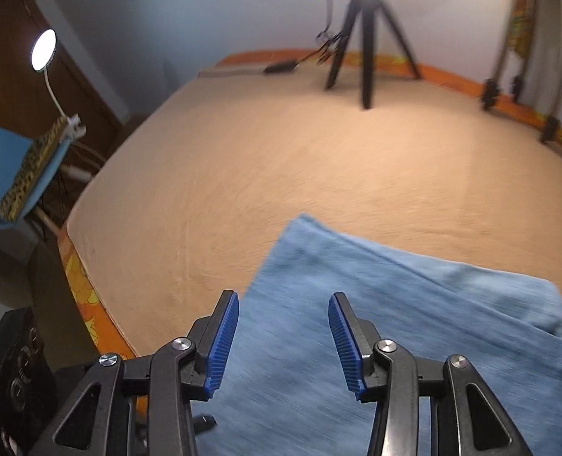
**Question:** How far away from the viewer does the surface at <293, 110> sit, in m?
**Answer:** Estimated at 0.320 m.

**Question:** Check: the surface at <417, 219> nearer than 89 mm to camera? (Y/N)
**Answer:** N

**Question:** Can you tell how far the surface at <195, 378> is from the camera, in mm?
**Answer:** It's 66 mm away.

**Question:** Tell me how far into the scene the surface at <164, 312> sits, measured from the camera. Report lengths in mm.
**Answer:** Estimated at 226 mm.

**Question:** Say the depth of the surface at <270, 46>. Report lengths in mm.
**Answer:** It's 460 mm away.

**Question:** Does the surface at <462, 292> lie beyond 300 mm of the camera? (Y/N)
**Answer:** N

